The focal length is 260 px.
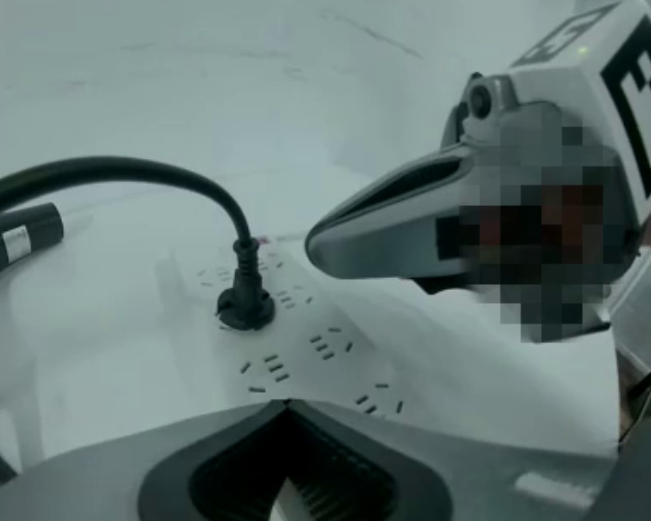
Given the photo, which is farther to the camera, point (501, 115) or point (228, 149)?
point (228, 149)

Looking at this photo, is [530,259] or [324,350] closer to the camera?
[530,259]

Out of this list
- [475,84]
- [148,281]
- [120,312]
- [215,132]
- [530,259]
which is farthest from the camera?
[215,132]

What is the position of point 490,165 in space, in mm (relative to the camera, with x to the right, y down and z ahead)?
(70, -40, 99)

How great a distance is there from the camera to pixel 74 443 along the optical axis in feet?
0.266

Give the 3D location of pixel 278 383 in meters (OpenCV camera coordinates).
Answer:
(-0.023, 0.061, 0.119)

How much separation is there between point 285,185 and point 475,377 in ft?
1.207

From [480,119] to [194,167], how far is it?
393mm

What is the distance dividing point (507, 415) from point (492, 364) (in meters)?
0.046

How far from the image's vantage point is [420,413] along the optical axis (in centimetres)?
11.8

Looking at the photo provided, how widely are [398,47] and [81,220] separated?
0.766 meters

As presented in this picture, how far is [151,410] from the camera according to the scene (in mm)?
112

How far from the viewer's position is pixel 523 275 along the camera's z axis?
8.8 centimetres

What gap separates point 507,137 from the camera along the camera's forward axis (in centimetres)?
9.8

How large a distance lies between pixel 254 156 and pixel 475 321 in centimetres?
42.5

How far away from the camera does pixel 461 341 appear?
8.09 inches

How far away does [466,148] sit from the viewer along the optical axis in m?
0.128

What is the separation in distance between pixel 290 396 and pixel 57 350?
0.169 meters

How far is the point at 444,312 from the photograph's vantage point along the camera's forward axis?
0.231 meters

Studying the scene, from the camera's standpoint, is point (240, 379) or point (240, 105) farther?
point (240, 105)

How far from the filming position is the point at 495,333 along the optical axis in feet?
0.727

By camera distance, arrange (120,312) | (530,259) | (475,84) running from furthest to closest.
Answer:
1. (120,312)
2. (475,84)
3. (530,259)

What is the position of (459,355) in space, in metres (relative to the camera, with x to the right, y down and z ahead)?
(0.110, 0.075, 0.193)
